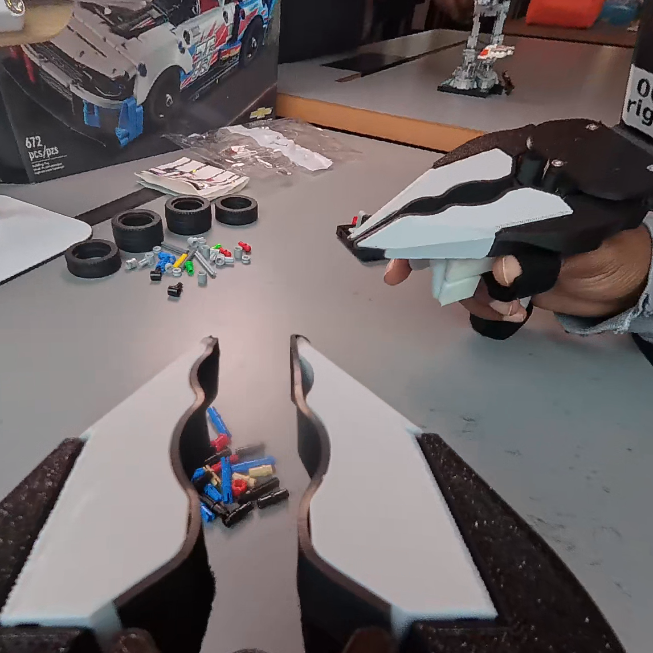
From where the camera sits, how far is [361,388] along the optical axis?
11.1cm

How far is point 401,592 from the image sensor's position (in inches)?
2.47

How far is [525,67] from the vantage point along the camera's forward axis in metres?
1.150

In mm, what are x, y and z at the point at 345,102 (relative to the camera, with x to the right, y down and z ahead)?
(19, -322, 755)

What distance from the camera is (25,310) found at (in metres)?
0.316

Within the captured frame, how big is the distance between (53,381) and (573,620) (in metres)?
0.283

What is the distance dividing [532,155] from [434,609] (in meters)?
0.264

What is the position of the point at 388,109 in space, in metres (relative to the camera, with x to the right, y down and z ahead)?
(0.081, -0.300, 0.736)

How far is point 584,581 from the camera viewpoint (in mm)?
204

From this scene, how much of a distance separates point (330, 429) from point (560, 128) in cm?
26.2

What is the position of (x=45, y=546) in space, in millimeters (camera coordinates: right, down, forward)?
(-44, 35, 62)

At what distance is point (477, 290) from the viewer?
0.984 feet

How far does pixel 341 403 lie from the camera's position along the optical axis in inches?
4.14

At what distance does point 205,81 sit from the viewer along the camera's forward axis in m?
0.623

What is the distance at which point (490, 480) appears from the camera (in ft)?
0.798
